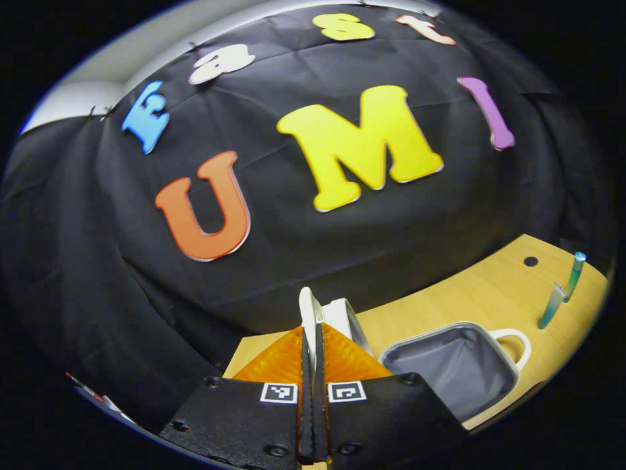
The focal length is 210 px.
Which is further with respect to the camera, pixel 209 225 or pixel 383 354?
pixel 209 225

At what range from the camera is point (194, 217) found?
0.517 meters

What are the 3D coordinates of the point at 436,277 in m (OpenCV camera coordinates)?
(0.363, 0.140, 0.520)

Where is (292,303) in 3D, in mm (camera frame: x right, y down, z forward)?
(-59, 220, 559)

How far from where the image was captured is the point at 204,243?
0.533 meters

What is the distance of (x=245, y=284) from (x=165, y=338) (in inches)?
15.62

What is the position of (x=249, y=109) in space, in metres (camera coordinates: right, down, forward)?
(-0.172, -0.385, 0.443)

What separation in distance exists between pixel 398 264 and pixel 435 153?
0.352m

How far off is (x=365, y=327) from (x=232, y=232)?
0.448m

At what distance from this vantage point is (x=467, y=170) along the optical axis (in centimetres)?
43.5

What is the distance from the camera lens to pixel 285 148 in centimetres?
46.4

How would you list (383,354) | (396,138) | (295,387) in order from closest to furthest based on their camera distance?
(295,387), (383,354), (396,138)

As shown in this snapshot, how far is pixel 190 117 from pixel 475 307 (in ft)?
3.212

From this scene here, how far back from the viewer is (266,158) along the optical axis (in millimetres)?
473

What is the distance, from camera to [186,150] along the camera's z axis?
0.476 meters

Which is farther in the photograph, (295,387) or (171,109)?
(171,109)

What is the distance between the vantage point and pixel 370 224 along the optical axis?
49.2 cm

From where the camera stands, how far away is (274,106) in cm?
43.8

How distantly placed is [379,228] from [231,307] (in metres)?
0.509

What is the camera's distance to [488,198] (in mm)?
446

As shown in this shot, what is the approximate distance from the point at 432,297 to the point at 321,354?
503 millimetres

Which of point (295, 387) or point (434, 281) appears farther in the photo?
point (434, 281)

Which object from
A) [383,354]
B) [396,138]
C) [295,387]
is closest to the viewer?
[295,387]
